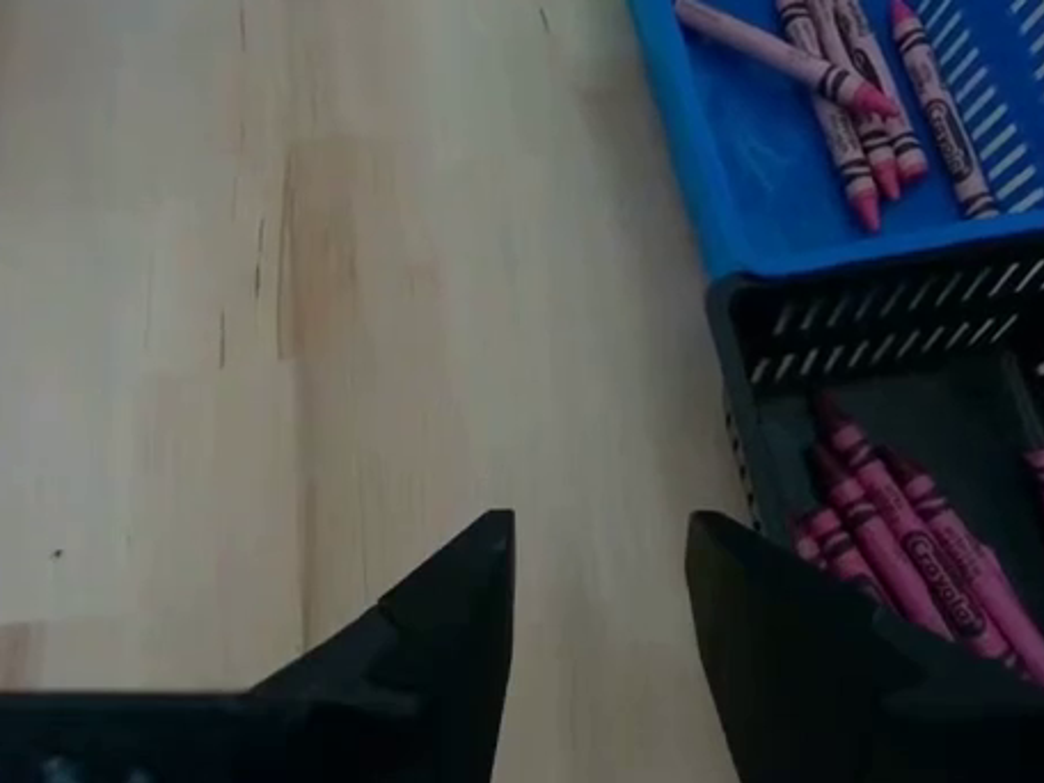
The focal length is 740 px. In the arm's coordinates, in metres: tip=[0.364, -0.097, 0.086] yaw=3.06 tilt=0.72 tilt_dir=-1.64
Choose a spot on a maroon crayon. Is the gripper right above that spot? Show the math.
Maroon crayon: pixel (905, 587)
Spot straight below the gripper: (593, 618)
Error right in the picture ≈ 0.079 m
Error up in the picture ≈ 0.006 m
Picture right, in the arm's axes = (cos(yaw), sin(yaw)) = (cos(3.06), sin(3.06)) = (-0.997, 0.082)
Picture up, in the arm's axes = (-sin(yaw), cos(yaw)) = (-0.082, -0.997)
Move = error right × picture right + error up × picture up = 0.079 × (-0.997, 0.082) + 0.006 × (-0.082, -0.997) = (-0.079, 0.000) m
New position = tip + move = (0.364, -0.097) + (-0.079, 0.000) = (0.285, -0.097) m
Distance to move = √((-0.079)² + 0.000²) = 0.079 m
Lined up (within 0.02 m)? 0.079 ≥ 0.02, so no
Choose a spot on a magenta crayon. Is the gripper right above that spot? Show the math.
Magenta crayon: pixel (733, 33)
Spot straight below the gripper: (593, 618)
Error right in the picture ≈ 0.047 m
Error up in the picture ≈ 0.174 m
Picture right, in the arm's axes = (cos(yaw), sin(yaw)) = (cos(3.06), sin(3.06)) = (-0.997, 0.082)
Picture up, in the arm's axes = (-sin(yaw), cos(yaw)) = (-0.082, -0.997)
Move = error right × picture right + error up × picture up = 0.047 × (-0.997, 0.082) + 0.174 × (-0.082, -0.997) = (-0.061, -0.170) m
New position = tip + move = (0.364, -0.097) + (-0.061, -0.170) = (0.303, -0.267) m
Distance to move = √((-0.061)² + (-0.170)²) = 0.181 m
Lined up (within 0.02 m)? 0.181 ≥ 0.02, so no
